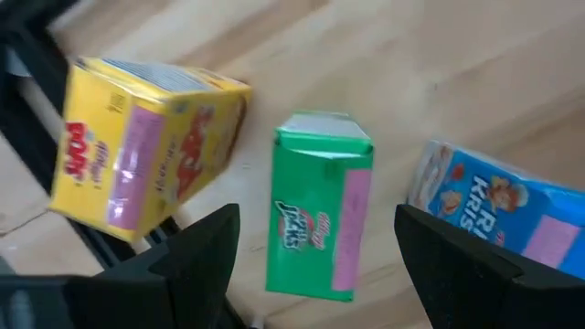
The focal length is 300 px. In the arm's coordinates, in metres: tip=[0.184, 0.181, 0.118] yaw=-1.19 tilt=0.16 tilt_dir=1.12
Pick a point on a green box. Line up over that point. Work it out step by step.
Green box: pixel (324, 146)
Where the gripper would land: (322, 214)
Gap right in the image ≈ 0.001 m
Gap up in the image ≈ 0.026 m
Image right, in the arm's axes = (cos(yaw), sin(yaw)) = (cos(-1.19), sin(-1.19)) = (0.372, -0.928)
Image up, in the arm's axes = (-sin(yaw), cos(yaw)) = (0.928, 0.372)
Move = gap right * image right + gap up * image up = 0.001 * (0.372, -0.928) + 0.026 * (0.928, 0.372) = (0.025, 0.009) m
New position = tip + move = (0.184, 0.181) + (0.025, 0.009) = (0.209, 0.190) m
Distance to move = sqrt(0.025^2 + 0.009^2) = 0.027 m
Lined up before moving (within 0.02 m)? 0.027 >= 0.02, so no
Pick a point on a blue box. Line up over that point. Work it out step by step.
Blue box: pixel (516, 209)
Where the gripper would land: (322, 214)
Gap right in the image ≈ 0.080 m
Gap up in the image ≈ -0.002 m
Image right, in the arm's axes = (cos(yaw), sin(yaw)) = (cos(-1.19), sin(-1.19)) = (0.372, -0.928)
Image up, in the arm's axes = (-sin(yaw), cos(yaw)) = (0.928, 0.372)
Move = gap right * image right + gap up * image up = 0.080 * (0.372, -0.928) + (-0.002) * (0.928, 0.372) = (0.028, -0.075) m
New position = tip + move = (0.184, 0.181) + (0.028, -0.075) = (0.212, 0.106) m
Distance to move = sqrt(0.028^2 + (-0.075)^2) = 0.080 m
Lined up before moving (within 0.02 m)? 0.080 >= 0.02, so no
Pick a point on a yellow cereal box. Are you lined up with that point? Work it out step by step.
Yellow cereal box: pixel (155, 113)
Where the gripper would land: (322, 214)
Gap right in the image ≈ -0.067 m
Gap up in the image ≈ 0.038 m
Image right, in the arm's axes = (cos(yaw), sin(yaw)) = (cos(-1.19), sin(-1.19)) = (0.372, -0.928)
Image up, in the arm's axes = (-sin(yaw), cos(yaw)) = (0.928, 0.372)
Move = gap right * image right + gap up * image up = -0.067 * (0.372, -0.928) + 0.038 * (0.928, 0.372) = (0.010, 0.076) m
New position = tip + move = (0.184, 0.181) + (0.010, 0.076) = (0.194, 0.257) m
Distance to move = sqrt(0.010^2 + 0.076^2) = 0.077 m
Lined up (within 0.02 m)? 0.077 >= 0.02, so no
